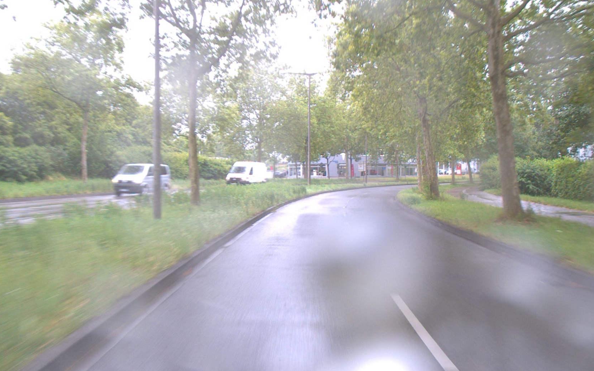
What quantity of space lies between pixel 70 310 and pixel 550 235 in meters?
10.6

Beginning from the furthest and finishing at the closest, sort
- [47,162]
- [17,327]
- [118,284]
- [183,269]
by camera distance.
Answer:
[47,162]
[183,269]
[118,284]
[17,327]

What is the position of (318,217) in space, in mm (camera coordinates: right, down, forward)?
(740, 1072, 20513)

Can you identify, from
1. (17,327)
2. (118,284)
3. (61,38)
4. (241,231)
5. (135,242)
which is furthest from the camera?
(61,38)

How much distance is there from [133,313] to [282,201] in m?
21.7

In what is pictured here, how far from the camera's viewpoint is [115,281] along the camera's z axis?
23.2 ft

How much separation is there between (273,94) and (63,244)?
59188mm

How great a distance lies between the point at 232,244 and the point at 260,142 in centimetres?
5799

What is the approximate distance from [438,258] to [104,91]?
28.6m

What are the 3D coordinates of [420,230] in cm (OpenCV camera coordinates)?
(357, 122, 1680)

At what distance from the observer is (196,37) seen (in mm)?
20570

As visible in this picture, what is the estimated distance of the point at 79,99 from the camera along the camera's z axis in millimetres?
37749

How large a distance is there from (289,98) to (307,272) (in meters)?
61.7

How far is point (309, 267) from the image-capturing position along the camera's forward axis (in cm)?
968

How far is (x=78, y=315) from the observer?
5559mm

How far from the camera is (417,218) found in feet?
70.2

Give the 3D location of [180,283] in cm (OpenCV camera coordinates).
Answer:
(-161, 130, 807)

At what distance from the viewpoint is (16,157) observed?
41128mm

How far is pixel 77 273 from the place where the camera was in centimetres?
775

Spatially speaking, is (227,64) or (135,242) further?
(227,64)

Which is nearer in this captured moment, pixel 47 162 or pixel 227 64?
pixel 227 64

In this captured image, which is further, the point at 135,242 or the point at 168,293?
the point at 135,242

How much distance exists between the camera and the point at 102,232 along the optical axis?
11572mm
